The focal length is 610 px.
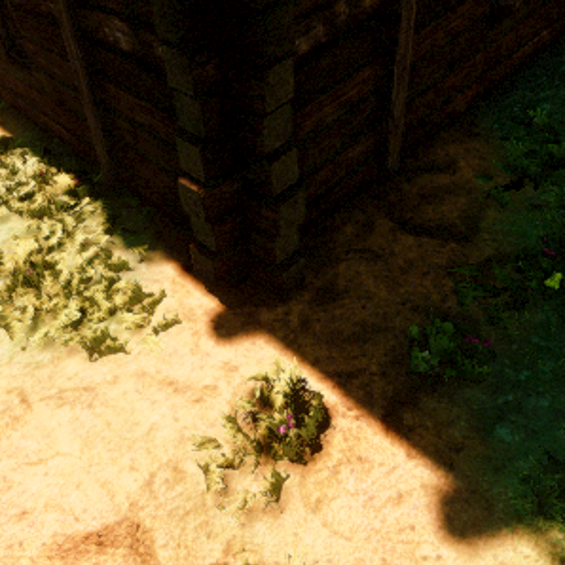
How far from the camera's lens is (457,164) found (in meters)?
6.50

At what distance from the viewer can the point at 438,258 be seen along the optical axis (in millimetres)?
5653

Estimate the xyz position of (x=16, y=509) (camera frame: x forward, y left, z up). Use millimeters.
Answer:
(4156, 1858, -1570)

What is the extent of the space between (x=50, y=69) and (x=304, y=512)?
4.89 m

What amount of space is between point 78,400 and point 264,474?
5.02 feet

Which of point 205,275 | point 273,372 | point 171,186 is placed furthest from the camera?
point 171,186

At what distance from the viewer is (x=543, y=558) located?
4.10 metres

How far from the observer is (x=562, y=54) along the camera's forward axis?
7808 millimetres

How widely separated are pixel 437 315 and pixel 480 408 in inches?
32.1

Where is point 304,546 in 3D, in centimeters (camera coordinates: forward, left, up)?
(408, -8, -160)

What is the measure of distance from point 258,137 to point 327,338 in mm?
1761

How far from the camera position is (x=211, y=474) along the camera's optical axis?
429 centimetres

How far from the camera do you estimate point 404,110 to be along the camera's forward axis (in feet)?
19.2

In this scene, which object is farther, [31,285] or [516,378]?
[31,285]

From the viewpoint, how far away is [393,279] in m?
5.50

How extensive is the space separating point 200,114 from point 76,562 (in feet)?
9.96

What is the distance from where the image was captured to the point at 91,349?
4.99 m

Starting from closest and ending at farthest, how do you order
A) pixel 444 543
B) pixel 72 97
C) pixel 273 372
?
1. pixel 444 543
2. pixel 273 372
3. pixel 72 97

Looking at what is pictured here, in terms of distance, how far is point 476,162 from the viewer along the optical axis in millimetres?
6512

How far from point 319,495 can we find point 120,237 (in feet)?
9.97

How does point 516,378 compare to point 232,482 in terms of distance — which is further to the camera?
point 516,378

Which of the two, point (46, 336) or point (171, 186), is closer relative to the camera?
point (46, 336)

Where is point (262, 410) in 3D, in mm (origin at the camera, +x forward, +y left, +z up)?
(4682, 184, -916)
